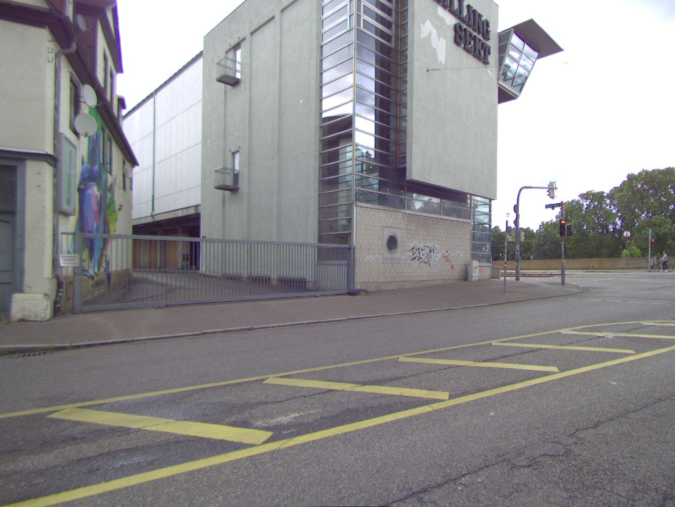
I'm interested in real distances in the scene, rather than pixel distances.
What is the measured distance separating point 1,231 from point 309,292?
9.16 metres

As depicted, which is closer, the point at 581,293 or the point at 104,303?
the point at 104,303

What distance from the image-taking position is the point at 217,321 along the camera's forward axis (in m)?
9.64

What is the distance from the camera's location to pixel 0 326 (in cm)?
847

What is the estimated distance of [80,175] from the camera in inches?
523

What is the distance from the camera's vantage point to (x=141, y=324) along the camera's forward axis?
30.3 ft

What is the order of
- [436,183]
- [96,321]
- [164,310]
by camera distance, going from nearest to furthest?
[96,321] < [164,310] < [436,183]

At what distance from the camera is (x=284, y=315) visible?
10785 mm

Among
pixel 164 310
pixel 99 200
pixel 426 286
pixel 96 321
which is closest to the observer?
pixel 96 321

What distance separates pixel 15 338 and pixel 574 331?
34.1 ft

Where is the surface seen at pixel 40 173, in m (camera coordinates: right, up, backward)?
(-6.74, 1.74, -9.78)

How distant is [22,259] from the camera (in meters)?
9.63

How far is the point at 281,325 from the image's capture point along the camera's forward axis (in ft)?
30.7

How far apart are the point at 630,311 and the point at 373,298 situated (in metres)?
7.49

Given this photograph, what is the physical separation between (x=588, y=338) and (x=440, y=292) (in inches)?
366

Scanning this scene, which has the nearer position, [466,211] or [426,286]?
[426,286]

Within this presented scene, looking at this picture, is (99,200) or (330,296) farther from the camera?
(99,200)

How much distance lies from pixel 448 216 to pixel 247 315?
15.0 meters

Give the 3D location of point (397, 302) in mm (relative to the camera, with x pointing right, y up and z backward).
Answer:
(1953, -1525, -13273)

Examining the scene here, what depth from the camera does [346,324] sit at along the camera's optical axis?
30.0 feet

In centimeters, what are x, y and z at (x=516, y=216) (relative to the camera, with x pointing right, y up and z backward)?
(1131, 225, -2578)

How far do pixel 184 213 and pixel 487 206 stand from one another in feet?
79.0

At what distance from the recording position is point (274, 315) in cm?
1076
